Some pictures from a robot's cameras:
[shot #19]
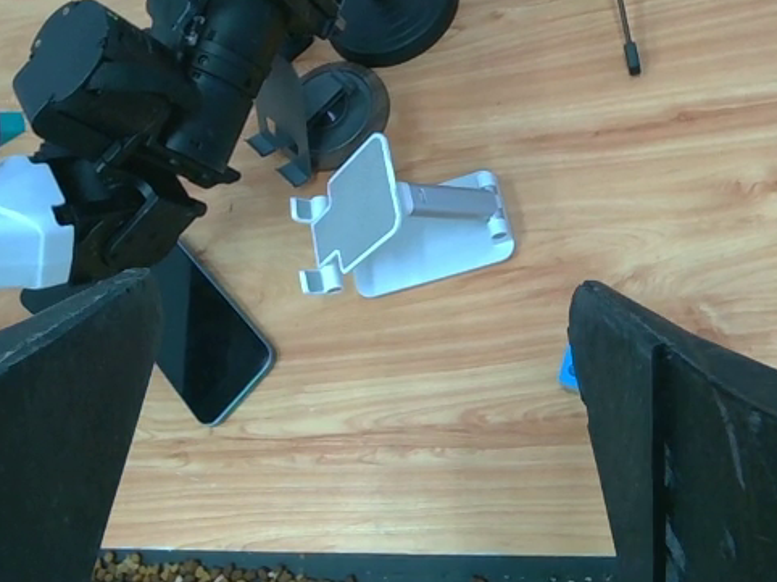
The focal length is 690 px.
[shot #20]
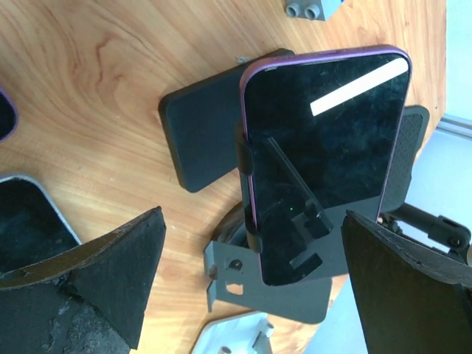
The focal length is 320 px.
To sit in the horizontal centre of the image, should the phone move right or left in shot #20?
Left.
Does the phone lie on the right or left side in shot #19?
Left.
